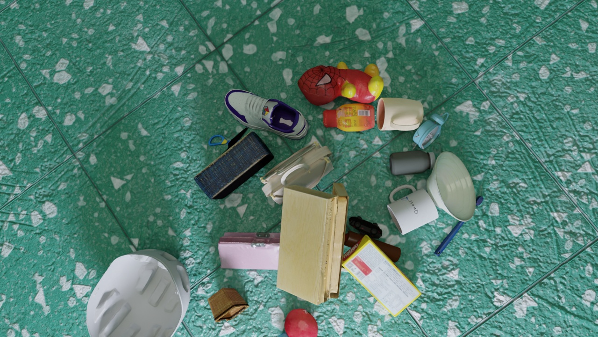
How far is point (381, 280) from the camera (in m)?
1.034
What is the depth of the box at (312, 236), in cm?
99.9
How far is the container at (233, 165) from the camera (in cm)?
109.5
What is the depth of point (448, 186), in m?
1.036
